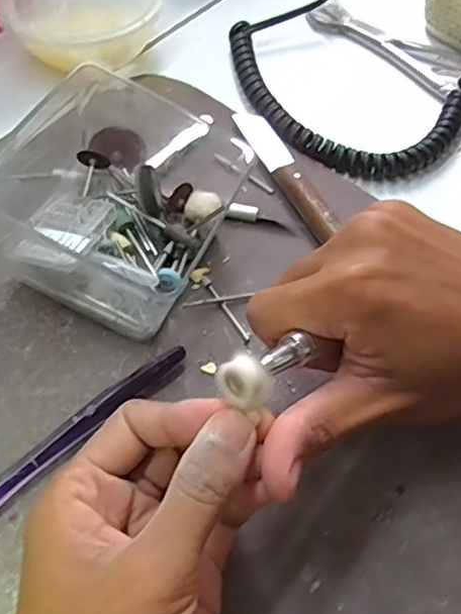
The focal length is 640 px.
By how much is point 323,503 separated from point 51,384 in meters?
0.130

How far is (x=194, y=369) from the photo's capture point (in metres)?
0.298

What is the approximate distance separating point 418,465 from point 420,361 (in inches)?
2.84

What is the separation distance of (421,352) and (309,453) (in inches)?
2.06

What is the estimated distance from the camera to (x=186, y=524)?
196 millimetres

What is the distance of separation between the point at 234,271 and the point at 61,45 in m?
0.185

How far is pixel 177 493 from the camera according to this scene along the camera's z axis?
7.89 inches

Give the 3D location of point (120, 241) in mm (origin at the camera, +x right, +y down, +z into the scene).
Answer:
(-53, -33, 314)

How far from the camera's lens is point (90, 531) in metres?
0.209

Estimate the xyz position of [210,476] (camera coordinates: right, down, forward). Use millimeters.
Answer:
(-6, 52, 206)

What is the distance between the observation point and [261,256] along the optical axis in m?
0.337

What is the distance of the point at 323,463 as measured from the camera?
27.2 centimetres

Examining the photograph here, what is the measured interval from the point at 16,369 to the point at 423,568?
0.629ft

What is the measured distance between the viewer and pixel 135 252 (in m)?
0.314

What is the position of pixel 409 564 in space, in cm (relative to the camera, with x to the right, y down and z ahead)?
(7.1, 9.9, 25.6)

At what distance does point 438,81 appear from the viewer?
415 millimetres

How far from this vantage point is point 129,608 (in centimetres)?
18.1

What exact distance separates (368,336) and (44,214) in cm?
16.9
